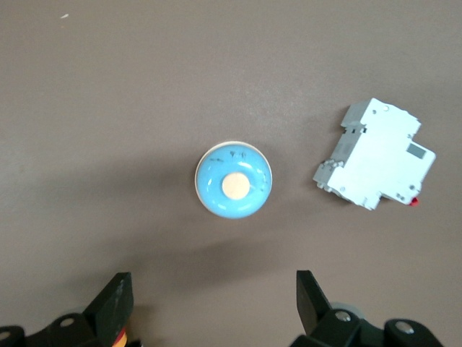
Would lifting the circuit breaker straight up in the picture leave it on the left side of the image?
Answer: no
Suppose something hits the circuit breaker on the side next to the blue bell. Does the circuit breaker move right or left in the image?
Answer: right
